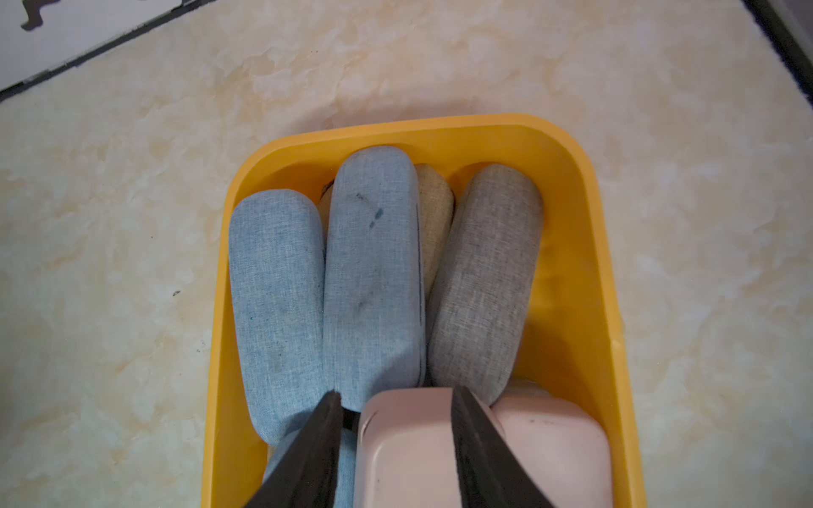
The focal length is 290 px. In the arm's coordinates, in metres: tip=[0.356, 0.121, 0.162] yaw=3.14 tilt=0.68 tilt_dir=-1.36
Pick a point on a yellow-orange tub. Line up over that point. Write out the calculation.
Yellow-orange tub: pixel (396, 127)
Where the gripper would land: (419, 368)
Error right in the picture ≈ -0.016 m
Error up in the picture ≈ 0.151 m
Picture right, in the arm's axes = (cos(yaw), sin(yaw)) = (cos(3.14), sin(3.14)) = (-1.000, 0.002)
Picture up, in the arm's axes = (-sin(yaw), cos(yaw)) = (-0.002, -1.000)
Move = error right · picture right + error up · picture up = -0.016 · (-1.000, 0.002) + 0.151 · (-0.002, -1.000) = (0.016, -0.151) m
Target = tip + move = (0.356, 0.121) + (0.016, -0.151) = (0.372, -0.030) m
Length of the move = √(0.016² + (-0.151)²) = 0.152 m
Lined up to begin with (within 0.02 m)? 0.152 ≥ 0.02, so no
